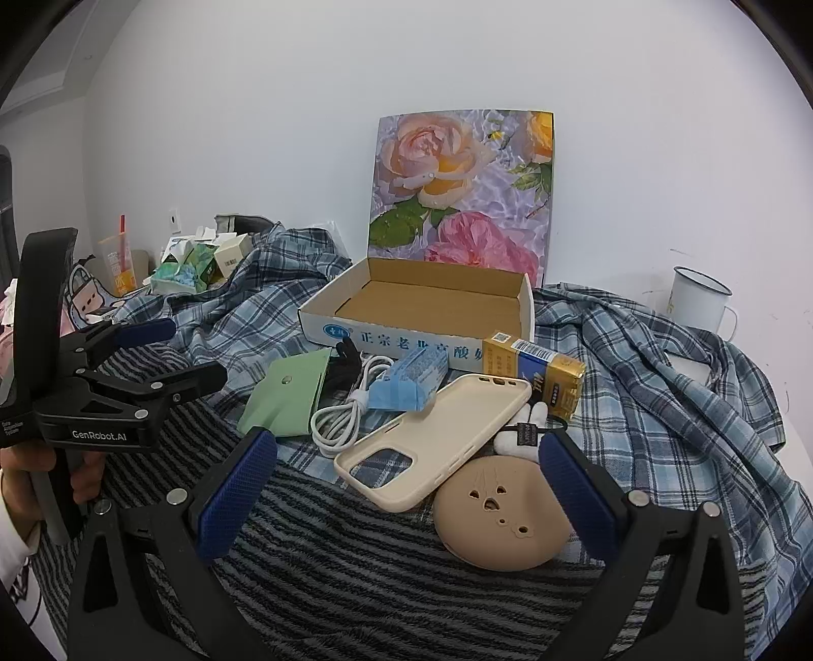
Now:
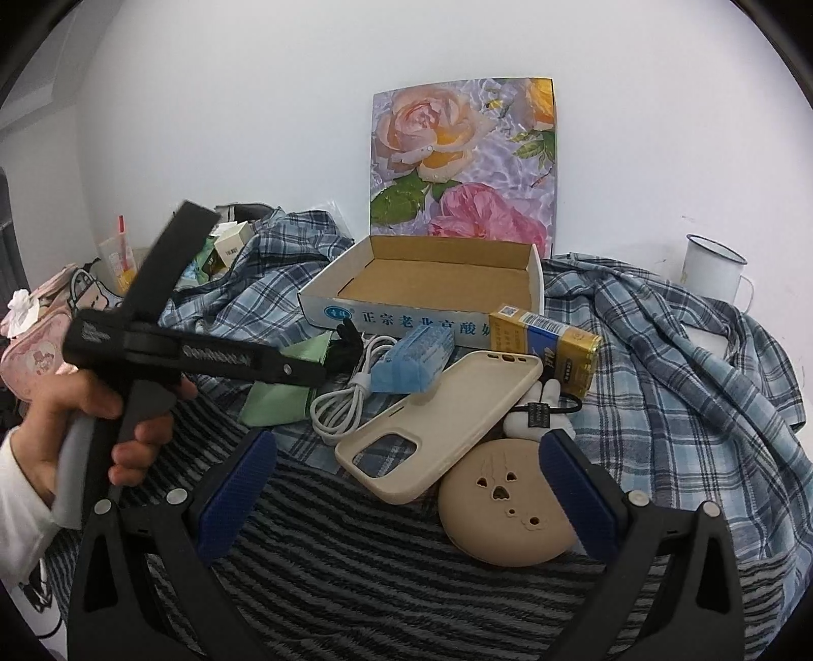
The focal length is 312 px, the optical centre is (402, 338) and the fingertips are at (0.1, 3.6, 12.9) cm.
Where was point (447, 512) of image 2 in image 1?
[442, 521]
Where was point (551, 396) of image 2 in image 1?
[539, 417]
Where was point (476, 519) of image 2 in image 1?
[469, 528]
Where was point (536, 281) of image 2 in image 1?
[527, 309]
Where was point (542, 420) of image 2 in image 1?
[530, 439]
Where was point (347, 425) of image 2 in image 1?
[345, 439]
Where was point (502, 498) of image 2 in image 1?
[493, 508]
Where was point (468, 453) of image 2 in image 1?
[461, 468]
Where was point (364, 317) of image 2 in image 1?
[362, 337]
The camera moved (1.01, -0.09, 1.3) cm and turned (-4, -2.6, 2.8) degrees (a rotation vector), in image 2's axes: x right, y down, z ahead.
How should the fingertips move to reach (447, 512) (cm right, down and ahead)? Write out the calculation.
Same point in image 1: (442, 521)
Lens distortion: too large to triangulate
Depth ≈ 13.7 cm
Right of the camera ≈ 2.2 cm
Down from the camera ≈ 8.7 cm
Offset = (right, down, depth) − fingertips = (2.2, 8.7, 13.7) − (0.1, 3.6, 12.9) = (2.1, 5.1, 0.8) cm
Would closing now pinch that exact spot? no
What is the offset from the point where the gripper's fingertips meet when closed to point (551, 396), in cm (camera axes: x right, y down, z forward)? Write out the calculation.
Same point in image 1: (539, 417)
Lens distortion: small
Without the rotation = (539, 417) rotated by (4, 2.6, -2.8) degrees = (557, 388)
Shift in y = 388 − 396 = -8 px, too small to triangulate
Depth ≈ 18.8 cm
Right of the camera ≈ 9.9 cm
Down from the camera ≈ 3.8 cm
Offset = (right, down, depth) − fingertips = (9.9, 3.8, 18.8) − (0.1, 3.6, 12.9) = (9.8, 0.2, 5.9) cm
Would closing now pinch that exact spot? no
